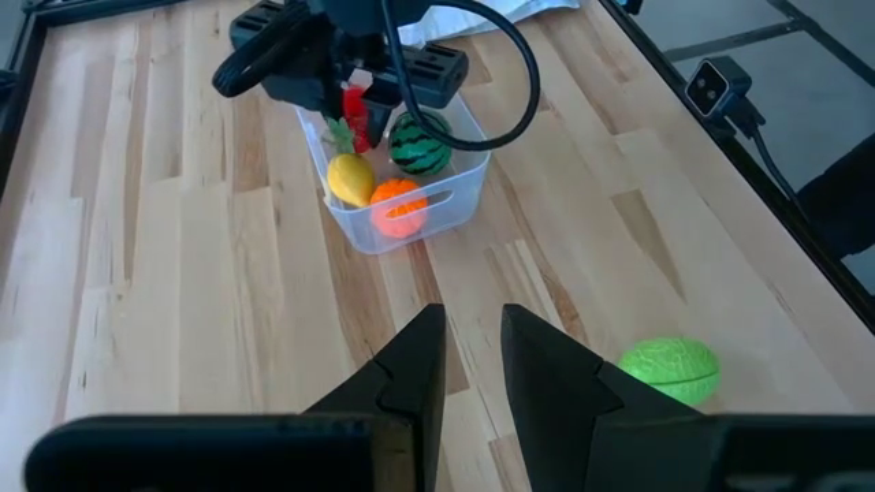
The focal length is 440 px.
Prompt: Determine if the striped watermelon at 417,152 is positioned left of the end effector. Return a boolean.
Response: True

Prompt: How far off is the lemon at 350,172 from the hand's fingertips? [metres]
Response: 0.304 metres

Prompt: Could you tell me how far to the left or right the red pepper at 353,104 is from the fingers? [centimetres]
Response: 7.7 centimetres to the left

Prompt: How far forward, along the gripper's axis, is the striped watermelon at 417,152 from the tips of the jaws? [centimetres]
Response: 31.3 centimetres

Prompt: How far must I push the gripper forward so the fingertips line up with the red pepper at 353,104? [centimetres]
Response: 25.5 centimetres

